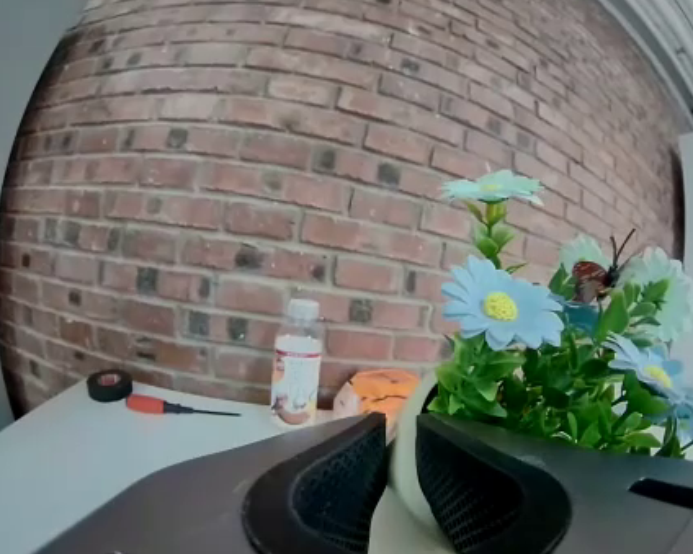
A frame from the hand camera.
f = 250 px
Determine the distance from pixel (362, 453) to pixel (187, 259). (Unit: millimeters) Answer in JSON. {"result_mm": 403}
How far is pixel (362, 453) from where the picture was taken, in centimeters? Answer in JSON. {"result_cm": 8.2}
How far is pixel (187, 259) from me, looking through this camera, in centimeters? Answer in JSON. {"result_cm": 37.5}
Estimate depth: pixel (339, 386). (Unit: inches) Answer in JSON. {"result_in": 16.1}
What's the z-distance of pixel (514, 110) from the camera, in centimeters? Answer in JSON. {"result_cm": 41.1}
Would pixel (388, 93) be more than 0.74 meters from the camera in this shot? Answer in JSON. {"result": false}
